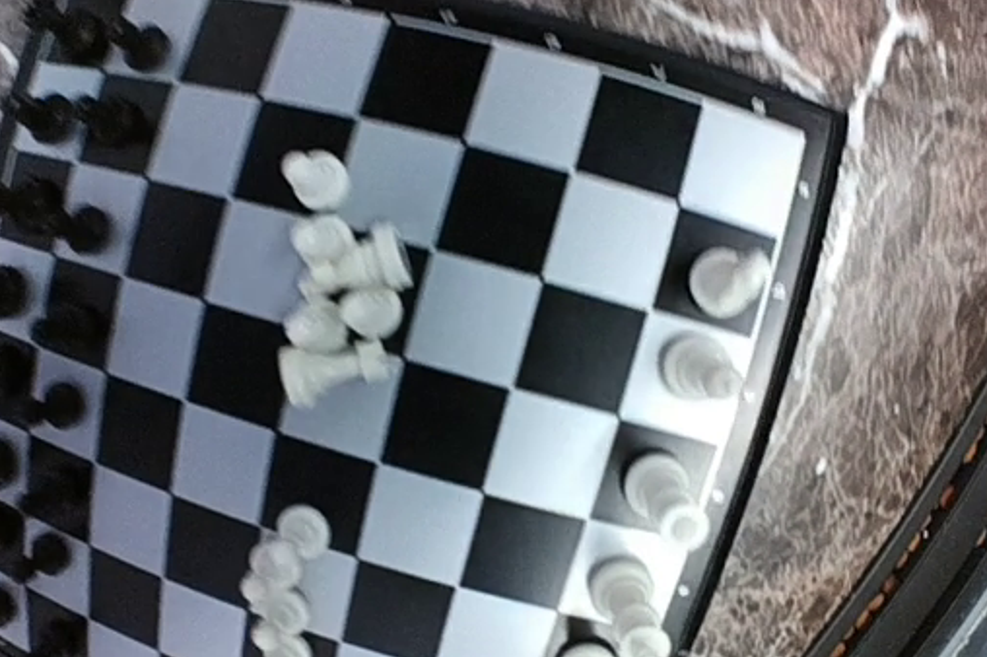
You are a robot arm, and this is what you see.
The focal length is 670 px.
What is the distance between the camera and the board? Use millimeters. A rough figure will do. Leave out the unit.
183
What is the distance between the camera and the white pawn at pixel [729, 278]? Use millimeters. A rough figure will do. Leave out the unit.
174
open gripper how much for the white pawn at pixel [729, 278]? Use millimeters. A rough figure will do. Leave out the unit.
22
